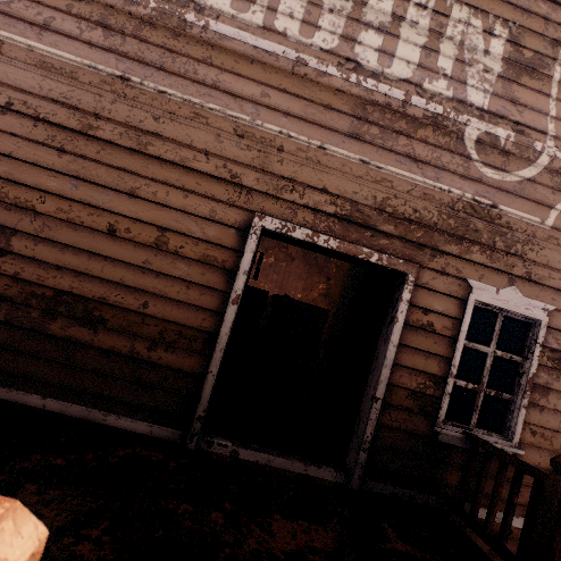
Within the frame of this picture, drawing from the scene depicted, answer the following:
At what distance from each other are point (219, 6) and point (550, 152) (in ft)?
12.7

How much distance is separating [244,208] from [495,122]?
2934 mm

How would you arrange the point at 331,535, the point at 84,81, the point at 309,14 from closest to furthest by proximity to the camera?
the point at 331,535 → the point at 84,81 → the point at 309,14

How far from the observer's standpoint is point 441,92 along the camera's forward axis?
13.2ft

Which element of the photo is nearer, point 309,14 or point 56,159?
point 56,159

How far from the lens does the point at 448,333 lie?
12.5 ft

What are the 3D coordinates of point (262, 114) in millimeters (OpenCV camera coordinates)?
(-180, -1680, 3791)

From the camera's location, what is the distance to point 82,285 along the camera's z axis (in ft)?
11.4

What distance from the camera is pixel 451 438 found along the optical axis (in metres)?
3.67

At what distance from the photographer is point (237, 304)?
350 cm

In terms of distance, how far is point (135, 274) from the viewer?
3534 mm

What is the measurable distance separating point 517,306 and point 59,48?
17.4 feet

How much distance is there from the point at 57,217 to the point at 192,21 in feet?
7.74

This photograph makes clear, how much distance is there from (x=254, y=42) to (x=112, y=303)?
117 inches

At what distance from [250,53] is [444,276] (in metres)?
3.05

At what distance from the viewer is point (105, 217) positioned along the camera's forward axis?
3.55 m

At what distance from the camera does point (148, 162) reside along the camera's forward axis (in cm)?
363

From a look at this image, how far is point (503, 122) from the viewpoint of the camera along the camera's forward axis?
4.08m

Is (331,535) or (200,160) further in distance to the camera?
(200,160)

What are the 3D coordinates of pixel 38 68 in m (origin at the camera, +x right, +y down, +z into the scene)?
(-2.31, -2.01, 3.61)

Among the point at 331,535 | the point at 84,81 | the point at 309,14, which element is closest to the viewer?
the point at 331,535

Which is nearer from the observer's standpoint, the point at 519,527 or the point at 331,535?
the point at 331,535

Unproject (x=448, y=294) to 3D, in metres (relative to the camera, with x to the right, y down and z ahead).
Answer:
(1.78, 0.16, 3.84)
